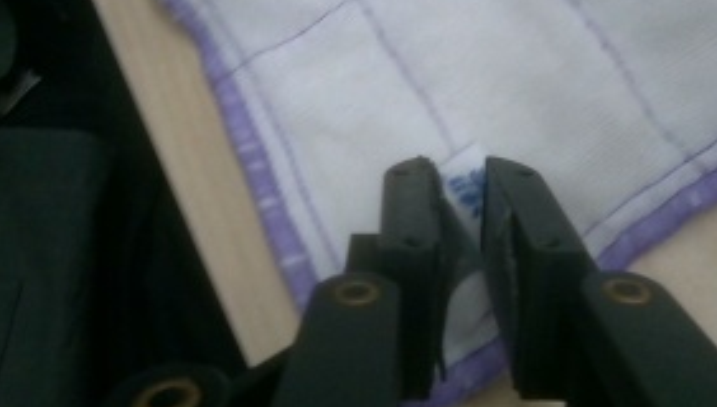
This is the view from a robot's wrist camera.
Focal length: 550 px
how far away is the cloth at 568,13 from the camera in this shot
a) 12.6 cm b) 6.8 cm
a) 12.6 cm
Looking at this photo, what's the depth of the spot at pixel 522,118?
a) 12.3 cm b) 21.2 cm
a) 12.3 cm
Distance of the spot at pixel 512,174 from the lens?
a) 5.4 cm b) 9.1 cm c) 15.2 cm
b) 9.1 cm
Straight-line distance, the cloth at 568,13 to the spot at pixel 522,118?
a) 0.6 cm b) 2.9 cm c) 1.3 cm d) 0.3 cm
b) 2.9 cm
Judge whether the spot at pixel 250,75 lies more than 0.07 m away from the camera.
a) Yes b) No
a) Yes
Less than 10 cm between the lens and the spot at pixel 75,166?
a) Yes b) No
b) No
